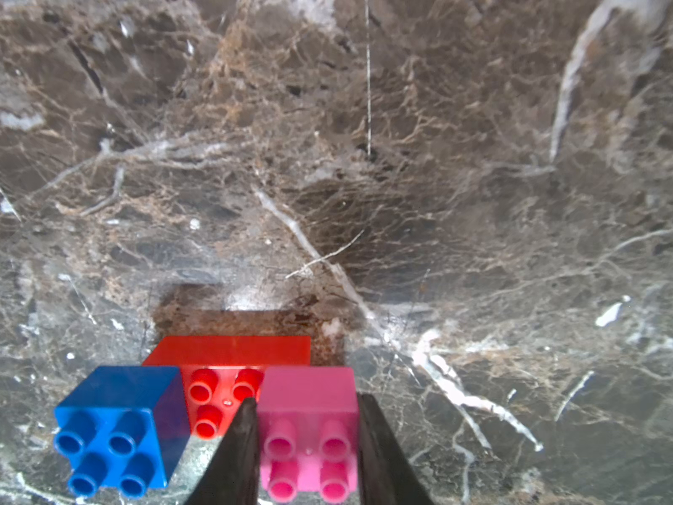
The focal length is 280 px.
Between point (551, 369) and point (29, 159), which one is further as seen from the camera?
point (551, 369)

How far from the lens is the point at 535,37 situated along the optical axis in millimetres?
97

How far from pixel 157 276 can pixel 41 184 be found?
5.3cm

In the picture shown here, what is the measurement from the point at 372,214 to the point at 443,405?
0.091 m

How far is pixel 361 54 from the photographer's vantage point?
0.094 m

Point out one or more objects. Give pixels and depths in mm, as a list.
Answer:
- red brick (229,349): 110 mm
- blue brick (116,420): 82 mm
- pink brick (310,384): 95 mm

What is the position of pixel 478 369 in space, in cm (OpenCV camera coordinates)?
(6.2, 4.8, 13.2)

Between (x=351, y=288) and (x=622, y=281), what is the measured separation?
4.22 inches

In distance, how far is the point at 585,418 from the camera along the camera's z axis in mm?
143

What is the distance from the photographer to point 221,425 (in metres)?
0.109

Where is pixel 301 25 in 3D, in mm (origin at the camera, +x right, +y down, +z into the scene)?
(-12, -68, 90)

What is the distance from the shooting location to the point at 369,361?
0.419ft

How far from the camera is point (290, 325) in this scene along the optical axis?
12.0cm

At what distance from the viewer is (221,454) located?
0.067 meters

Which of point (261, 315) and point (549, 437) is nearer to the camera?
point (261, 315)

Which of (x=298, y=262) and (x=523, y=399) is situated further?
(x=523, y=399)

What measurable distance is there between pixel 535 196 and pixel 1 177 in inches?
7.90

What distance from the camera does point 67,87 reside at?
89 mm
